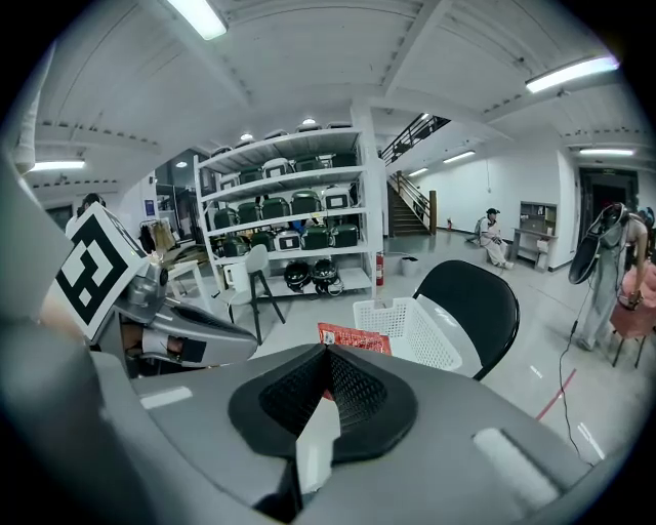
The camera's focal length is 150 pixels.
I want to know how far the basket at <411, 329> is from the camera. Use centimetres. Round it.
57 centimetres
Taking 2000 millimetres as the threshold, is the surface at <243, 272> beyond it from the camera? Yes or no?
no
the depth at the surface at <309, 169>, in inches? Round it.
58 inches
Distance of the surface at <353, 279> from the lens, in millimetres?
1910 millimetres
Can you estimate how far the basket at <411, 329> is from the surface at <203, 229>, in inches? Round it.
85 inches
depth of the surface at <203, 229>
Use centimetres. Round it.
151 centimetres
